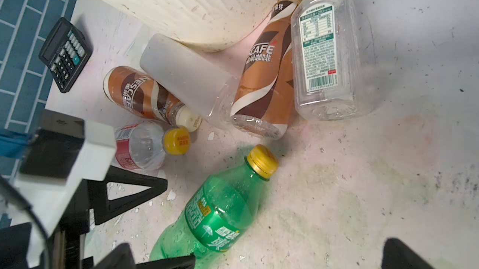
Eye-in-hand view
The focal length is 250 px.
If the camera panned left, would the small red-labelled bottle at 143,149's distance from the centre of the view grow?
No.
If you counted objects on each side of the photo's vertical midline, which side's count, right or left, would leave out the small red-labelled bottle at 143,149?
Right.
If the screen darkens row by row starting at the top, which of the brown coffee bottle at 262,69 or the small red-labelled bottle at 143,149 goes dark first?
The brown coffee bottle.
